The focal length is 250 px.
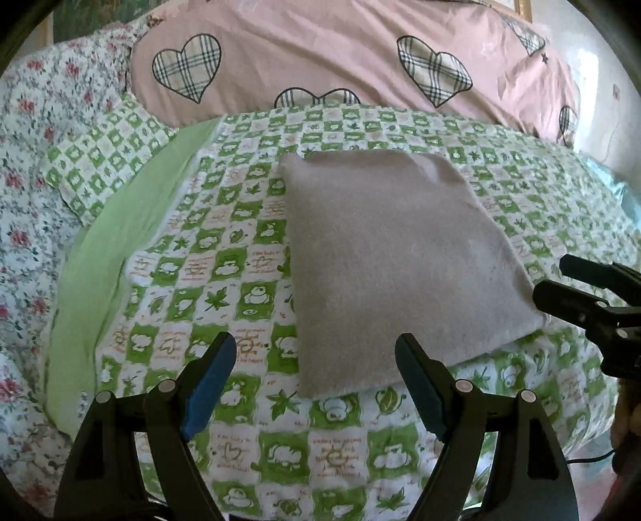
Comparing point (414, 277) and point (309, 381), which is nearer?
point (309, 381)

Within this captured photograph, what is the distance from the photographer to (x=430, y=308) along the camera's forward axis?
17.3 centimetres

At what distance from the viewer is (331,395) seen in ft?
0.52

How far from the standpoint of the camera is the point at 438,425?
2.45 inches

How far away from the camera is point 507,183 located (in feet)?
1.07

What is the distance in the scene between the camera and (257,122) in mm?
480

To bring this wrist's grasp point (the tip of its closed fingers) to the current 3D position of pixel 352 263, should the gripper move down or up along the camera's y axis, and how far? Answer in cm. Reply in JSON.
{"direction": "up", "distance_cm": 4.0}

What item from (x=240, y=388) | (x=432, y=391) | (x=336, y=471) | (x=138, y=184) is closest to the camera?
(x=432, y=391)

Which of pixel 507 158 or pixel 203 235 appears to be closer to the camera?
pixel 203 235

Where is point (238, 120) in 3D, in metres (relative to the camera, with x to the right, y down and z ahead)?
(-0.185, -0.357, 0.493)

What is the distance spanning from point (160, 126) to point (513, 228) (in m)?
0.79

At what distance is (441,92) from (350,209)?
1.701ft

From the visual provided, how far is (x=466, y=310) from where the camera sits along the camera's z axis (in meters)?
0.17

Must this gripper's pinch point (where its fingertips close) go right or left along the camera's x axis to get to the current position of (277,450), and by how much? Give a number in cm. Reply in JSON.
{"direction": "left", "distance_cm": 2.7}

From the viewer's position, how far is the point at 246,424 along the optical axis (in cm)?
15.7

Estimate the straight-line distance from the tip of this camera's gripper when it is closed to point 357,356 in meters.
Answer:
0.05

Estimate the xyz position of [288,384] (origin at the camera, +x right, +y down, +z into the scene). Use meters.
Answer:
(-0.021, 0.090, 0.180)

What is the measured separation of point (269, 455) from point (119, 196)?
53.9cm

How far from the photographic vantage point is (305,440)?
0.490ft

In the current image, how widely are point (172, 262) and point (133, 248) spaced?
95 millimetres

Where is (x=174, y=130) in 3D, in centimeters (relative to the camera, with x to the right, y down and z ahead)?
(-38.6, -38.2, 52.1)

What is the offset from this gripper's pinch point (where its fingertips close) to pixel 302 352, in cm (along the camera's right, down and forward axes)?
(-0.9, 2.5, 4.0)

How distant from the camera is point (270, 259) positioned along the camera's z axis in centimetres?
26.7

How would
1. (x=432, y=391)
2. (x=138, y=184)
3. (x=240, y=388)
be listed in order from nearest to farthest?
(x=432, y=391)
(x=240, y=388)
(x=138, y=184)

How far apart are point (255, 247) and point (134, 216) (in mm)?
268

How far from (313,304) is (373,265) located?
0.06 metres
